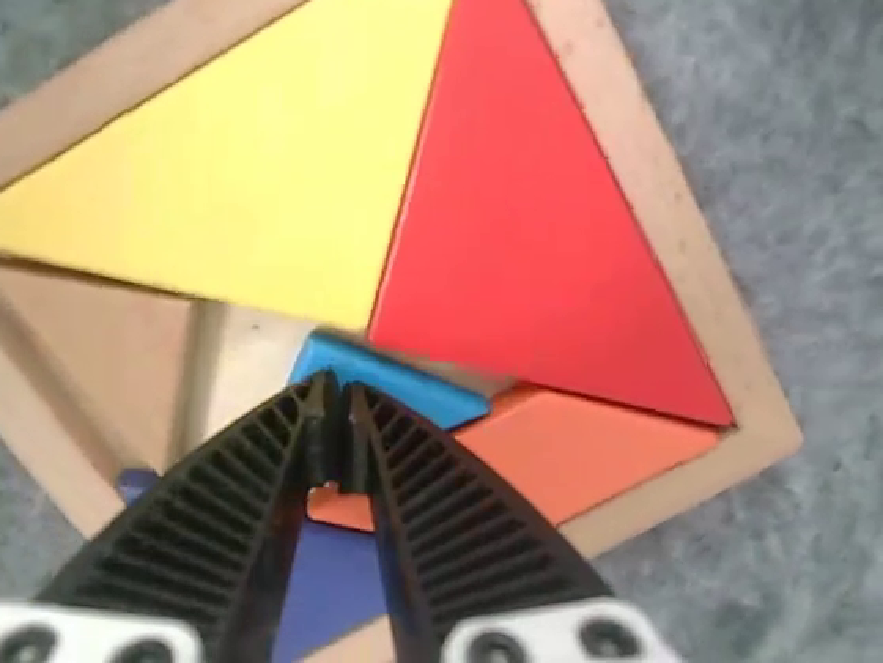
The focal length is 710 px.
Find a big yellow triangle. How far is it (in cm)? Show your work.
Pixel: (247, 186)
Edges: (205, 66), (365, 324)
Size in pixels = √((365 - 205)² + (324 - 66)²) = 304 px
Physical size ≈ 4.9 cm
Depth = focal length · physical size / size in pixels = 710 · 4.9 / 304 = 11.4 cm
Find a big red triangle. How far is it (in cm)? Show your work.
Pixel: (524, 273)
Edges: (381, 285), (610, 170)
Size in pixels = √((610 - 381)² + (285 - 170)²) = 256 px
Physical size ≈ 4.3 cm
Depth = focal length · physical size / size in pixels = 710 · 4.3 / 256 = 11.9 cm
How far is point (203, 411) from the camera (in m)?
0.131
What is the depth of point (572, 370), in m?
0.128
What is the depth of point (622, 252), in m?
0.124
